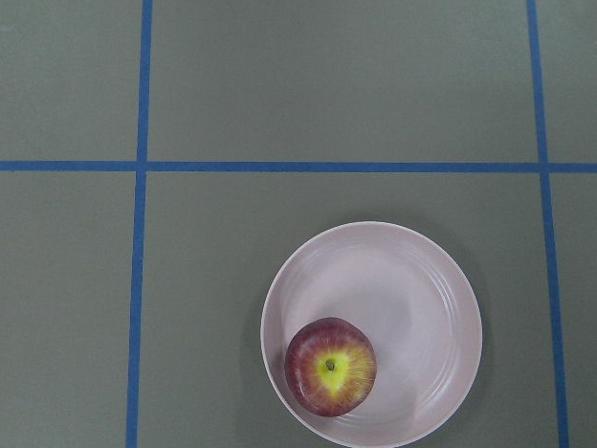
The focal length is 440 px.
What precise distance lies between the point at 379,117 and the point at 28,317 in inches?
15.35

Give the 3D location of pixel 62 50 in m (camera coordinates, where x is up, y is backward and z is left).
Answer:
(0.176, -0.447, 0.238)

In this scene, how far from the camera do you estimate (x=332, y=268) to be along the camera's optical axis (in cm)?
42.4

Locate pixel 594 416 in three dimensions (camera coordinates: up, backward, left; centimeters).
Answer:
(-18.4, -42.0, -28.2)

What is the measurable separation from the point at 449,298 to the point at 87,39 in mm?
440

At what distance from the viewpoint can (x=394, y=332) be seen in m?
0.421

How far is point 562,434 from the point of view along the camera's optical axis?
16.43 inches

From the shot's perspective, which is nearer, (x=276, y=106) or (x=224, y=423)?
(x=224, y=423)

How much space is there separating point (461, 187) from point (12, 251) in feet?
1.445

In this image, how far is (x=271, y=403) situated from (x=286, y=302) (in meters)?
0.095

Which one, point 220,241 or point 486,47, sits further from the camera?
point 486,47

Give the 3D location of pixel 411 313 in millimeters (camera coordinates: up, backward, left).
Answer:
(-85, -423, -108)

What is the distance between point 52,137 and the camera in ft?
1.428

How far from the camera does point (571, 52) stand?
46.7 cm

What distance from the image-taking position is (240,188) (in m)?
0.436

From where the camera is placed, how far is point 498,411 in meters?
0.418

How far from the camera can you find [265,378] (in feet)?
1.362

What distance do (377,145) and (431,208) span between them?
82 millimetres

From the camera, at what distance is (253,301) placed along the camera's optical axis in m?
0.423

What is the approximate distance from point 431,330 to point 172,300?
247 millimetres
